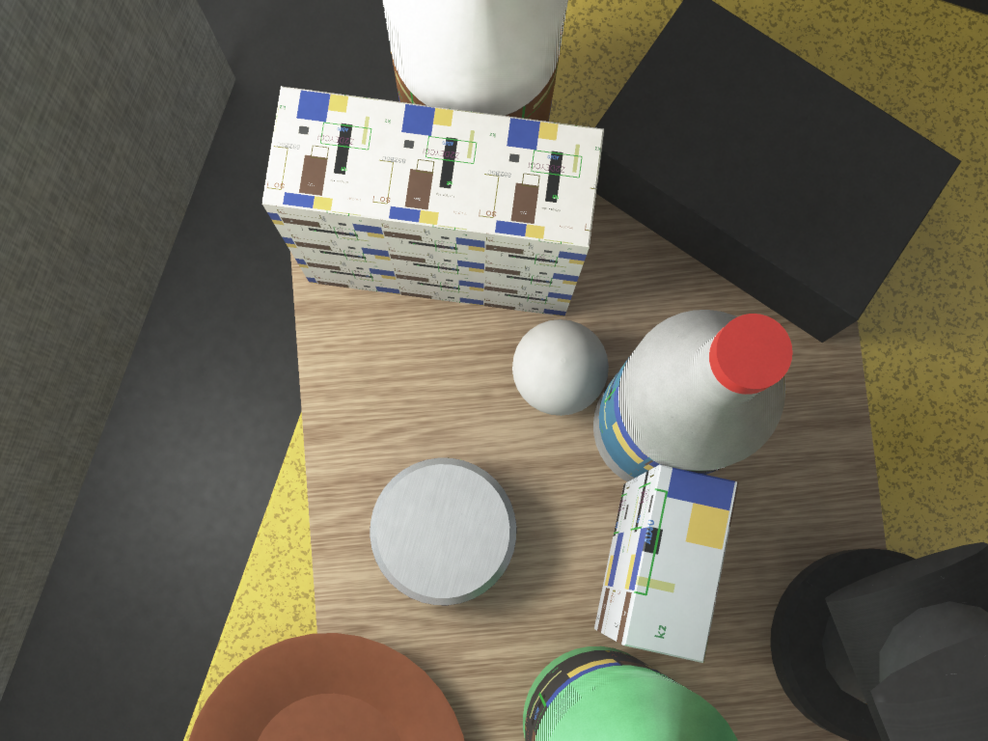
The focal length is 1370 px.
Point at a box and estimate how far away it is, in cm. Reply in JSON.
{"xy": [667, 562], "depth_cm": 65.9}
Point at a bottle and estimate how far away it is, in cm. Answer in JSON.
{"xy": [695, 395], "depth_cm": 60.0}
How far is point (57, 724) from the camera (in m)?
1.504
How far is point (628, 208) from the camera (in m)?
0.842
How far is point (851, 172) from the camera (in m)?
0.775
